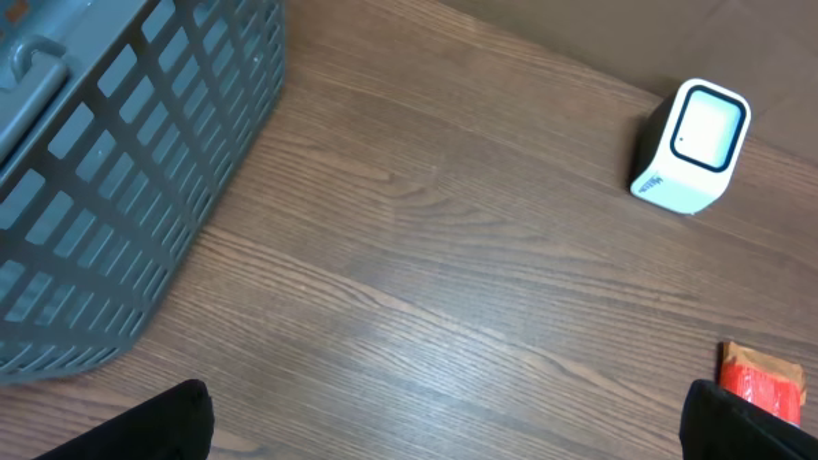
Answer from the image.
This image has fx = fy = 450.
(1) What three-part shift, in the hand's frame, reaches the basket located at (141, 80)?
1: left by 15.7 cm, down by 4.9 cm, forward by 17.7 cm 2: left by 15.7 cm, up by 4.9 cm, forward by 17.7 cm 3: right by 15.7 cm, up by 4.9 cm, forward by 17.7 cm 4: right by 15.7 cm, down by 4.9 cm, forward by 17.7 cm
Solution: 2: left by 15.7 cm, up by 4.9 cm, forward by 17.7 cm
